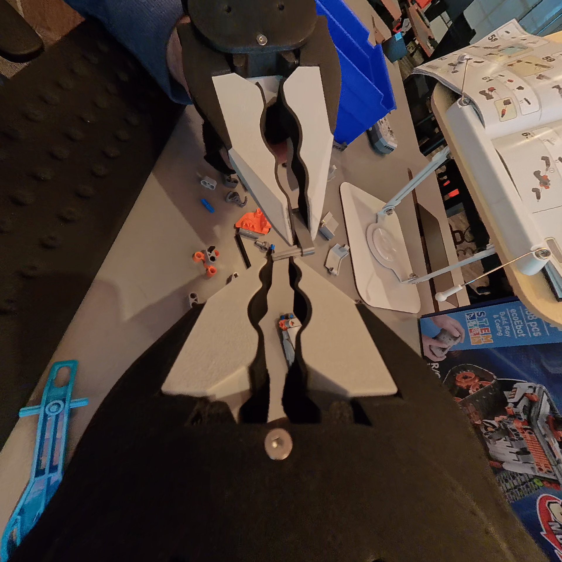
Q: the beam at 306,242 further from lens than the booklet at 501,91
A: no
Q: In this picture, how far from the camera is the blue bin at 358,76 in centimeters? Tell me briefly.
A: Close to 34.6 cm.
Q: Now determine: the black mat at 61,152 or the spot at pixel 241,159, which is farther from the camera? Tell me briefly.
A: It's the black mat at 61,152.
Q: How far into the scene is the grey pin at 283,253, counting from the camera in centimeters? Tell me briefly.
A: The depth is 14.0 cm.
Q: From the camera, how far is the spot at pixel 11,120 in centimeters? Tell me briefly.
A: 15.8 cm or so.
